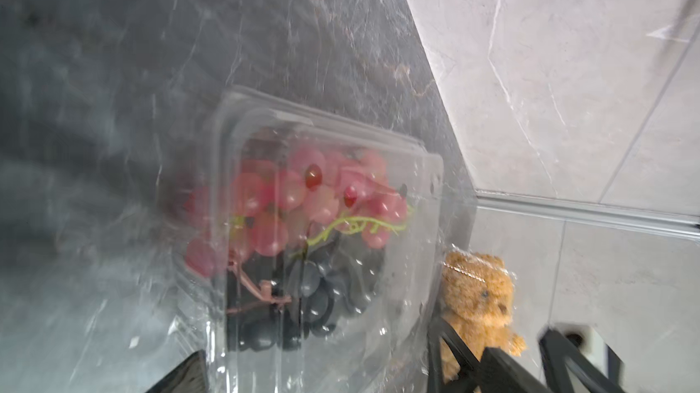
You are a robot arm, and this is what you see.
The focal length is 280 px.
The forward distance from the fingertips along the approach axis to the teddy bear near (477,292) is 29.1 centimeters.
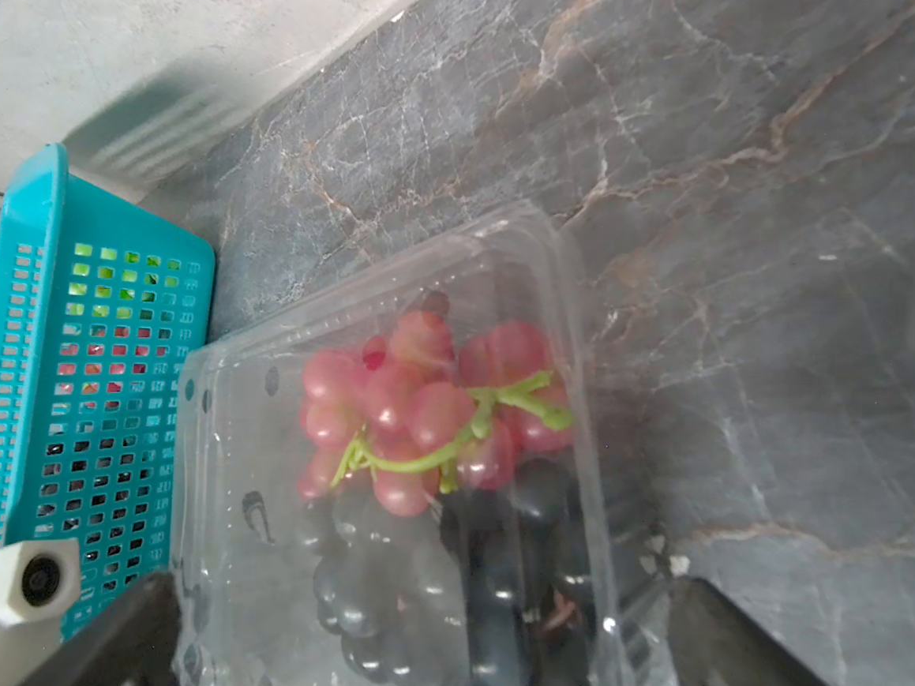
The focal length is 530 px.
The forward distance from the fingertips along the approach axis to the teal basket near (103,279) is 21.7 centimeters.
